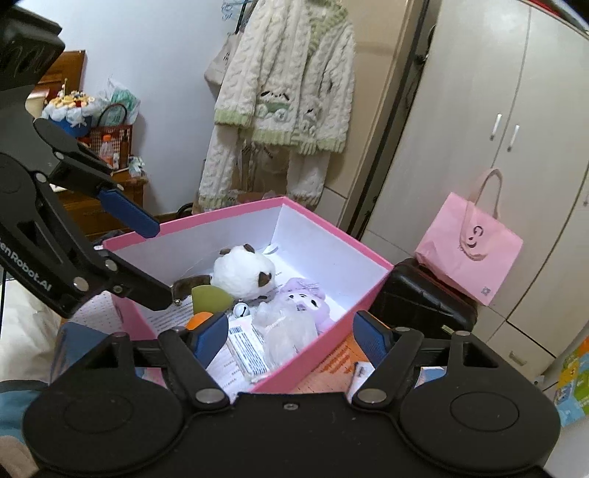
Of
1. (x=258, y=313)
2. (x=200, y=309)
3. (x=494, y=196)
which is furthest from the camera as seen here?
(x=494, y=196)

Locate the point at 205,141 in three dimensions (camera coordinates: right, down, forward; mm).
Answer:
(-481, -655, 1427)

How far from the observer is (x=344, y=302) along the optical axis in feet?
1.330

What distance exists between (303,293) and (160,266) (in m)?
0.187

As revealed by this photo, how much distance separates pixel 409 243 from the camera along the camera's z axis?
985 mm

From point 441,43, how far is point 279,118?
689 millimetres

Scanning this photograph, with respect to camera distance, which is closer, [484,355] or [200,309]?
[484,355]

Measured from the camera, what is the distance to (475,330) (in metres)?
0.890

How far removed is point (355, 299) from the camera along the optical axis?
39.2 cm

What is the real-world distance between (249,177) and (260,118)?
2.182 feet

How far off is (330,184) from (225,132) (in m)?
0.582

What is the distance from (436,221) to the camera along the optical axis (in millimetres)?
809

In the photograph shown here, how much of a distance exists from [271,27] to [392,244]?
0.920m

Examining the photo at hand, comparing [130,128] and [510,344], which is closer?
[510,344]

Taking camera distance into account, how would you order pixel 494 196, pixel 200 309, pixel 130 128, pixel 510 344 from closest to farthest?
pixel 200 309, pixel 494 196, pixel 510 344, pixel 130 128

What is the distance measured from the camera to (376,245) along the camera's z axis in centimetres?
108.2

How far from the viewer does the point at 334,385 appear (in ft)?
0.984

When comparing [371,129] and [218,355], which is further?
[371,129]

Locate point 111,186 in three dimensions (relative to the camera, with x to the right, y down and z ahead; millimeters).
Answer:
(-131, -51, 167)

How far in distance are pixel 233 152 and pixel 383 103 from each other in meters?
0.660

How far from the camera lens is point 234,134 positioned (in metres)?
0.896

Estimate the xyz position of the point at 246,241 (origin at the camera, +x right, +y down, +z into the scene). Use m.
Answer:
(-0.066, -0.022, 0.420)

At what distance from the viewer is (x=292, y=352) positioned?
264 mm
